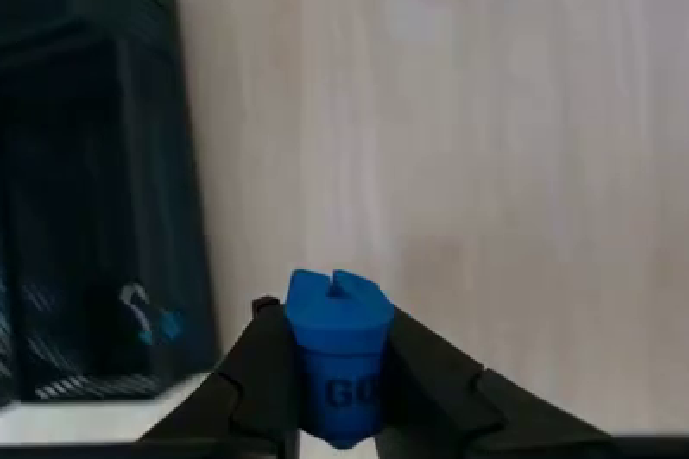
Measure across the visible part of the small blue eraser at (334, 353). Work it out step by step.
Physical size ≈ 2.7 cm
Edges: (324, 439), (344, 271)
Apparent size = sqrt((344 - 324)^2 + (439 - 271)^2) = 169 px
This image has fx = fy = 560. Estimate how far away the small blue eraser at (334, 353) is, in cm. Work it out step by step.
Depth = focal length * physical size / apparent size = 560 * 2.7 / 169 = 8.9 cm
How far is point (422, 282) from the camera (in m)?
0.163
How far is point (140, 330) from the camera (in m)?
0.195
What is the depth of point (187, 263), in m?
0.188
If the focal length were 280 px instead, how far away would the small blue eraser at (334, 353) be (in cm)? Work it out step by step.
Depth = focal length * physical size / apparent size = 280 * 2.7 / 169 = 4.5 cm
